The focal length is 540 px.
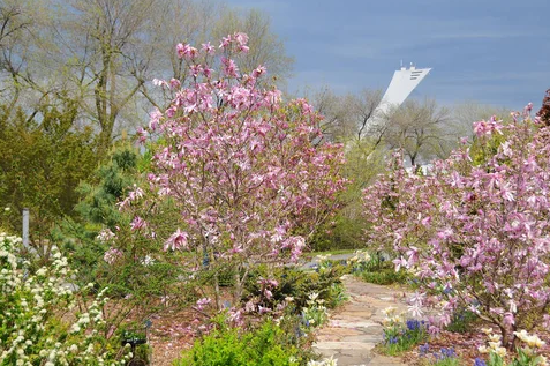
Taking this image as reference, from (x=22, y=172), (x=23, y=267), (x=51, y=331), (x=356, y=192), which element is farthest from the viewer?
(x=356, y=192)

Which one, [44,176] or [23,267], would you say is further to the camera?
[44,176]

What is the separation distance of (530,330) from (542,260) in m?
0.83

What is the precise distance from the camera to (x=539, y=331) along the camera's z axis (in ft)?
20.6

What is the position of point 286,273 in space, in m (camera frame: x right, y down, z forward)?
(0.16, 1.24, 7.45)

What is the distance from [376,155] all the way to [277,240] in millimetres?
15973

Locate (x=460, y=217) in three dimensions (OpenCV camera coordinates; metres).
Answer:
(1.83, 0.34, 5.24)

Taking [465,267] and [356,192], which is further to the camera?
[356,192]

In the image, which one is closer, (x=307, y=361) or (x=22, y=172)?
(x=307, y=361)

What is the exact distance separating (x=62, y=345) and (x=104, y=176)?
6011 mm

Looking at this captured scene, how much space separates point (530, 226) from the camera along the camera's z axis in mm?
4949

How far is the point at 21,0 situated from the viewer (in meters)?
23.5

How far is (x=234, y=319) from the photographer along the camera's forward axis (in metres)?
5.47

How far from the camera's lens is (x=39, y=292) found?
3.34 m

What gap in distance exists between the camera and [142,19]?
24147 millimetres

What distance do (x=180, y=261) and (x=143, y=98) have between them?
20.6 meters

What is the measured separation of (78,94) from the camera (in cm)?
2341

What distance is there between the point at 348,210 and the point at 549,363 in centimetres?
1402

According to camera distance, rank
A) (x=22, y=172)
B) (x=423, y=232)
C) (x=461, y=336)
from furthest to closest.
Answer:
(x=22, y=172) > (x=423, y=232) > (x=461, y=336)

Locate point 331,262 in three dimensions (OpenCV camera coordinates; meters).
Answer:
(1.09, 1.53, 10.36)

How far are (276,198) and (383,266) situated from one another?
21.1 ft

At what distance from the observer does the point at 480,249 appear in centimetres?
508

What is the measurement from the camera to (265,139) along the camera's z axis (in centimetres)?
675
